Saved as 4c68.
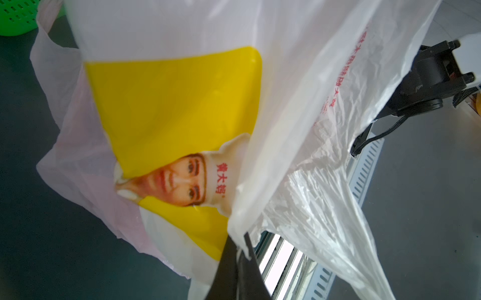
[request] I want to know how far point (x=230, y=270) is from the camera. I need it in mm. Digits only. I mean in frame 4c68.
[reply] 66
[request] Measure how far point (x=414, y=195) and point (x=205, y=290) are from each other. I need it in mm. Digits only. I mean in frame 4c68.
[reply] 478
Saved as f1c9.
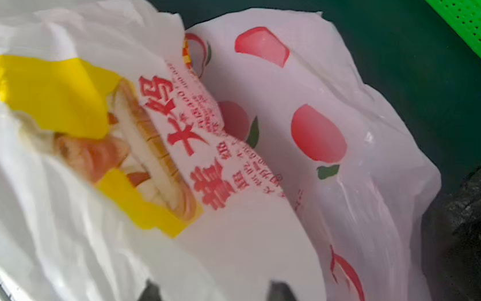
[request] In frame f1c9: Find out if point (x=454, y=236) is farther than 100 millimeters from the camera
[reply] yes
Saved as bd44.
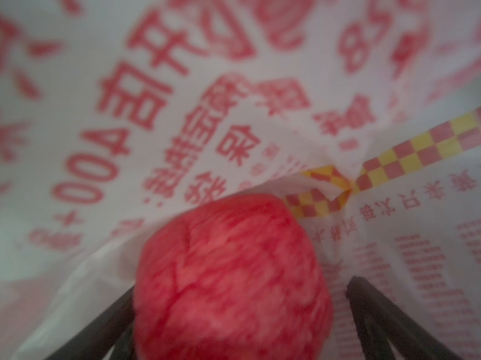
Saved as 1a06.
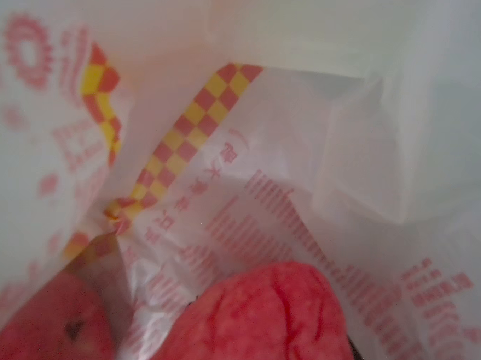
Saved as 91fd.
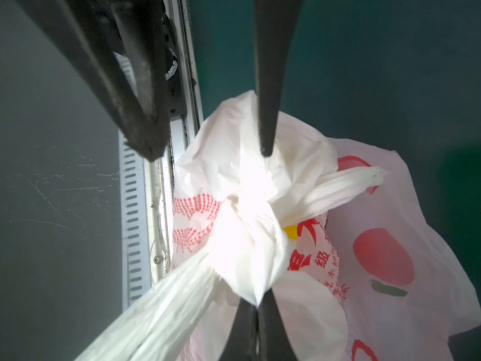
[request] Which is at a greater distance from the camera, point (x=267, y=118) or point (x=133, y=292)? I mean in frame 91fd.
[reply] point (x=133, y=292)
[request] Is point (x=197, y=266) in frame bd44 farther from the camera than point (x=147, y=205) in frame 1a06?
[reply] no
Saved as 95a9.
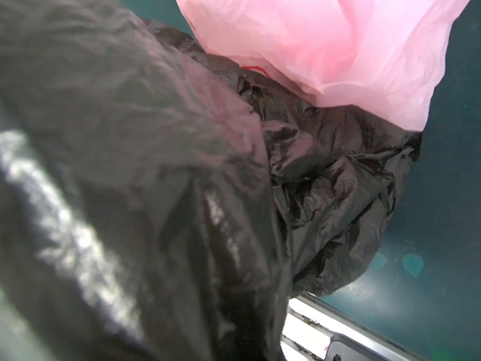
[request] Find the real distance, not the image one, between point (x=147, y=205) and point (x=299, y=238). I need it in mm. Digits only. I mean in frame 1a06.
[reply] 72
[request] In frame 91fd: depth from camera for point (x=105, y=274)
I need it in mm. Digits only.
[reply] 306
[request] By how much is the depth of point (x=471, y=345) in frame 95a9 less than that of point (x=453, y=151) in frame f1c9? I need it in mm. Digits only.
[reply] 232
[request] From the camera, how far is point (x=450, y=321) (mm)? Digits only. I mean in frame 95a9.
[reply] 185
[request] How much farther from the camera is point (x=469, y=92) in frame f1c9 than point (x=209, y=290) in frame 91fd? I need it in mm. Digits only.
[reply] 342
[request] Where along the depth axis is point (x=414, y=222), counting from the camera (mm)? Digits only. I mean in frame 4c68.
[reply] 355
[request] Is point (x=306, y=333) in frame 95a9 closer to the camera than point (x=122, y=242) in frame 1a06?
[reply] no
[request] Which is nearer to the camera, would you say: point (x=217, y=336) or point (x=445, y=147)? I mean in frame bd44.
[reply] point (x=217, y=336)
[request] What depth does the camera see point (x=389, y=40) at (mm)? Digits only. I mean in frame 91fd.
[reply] 352
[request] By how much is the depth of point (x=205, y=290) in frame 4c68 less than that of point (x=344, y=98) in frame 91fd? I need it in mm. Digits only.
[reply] 196
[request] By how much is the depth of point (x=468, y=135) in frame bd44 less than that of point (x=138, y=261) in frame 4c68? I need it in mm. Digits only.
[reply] 130
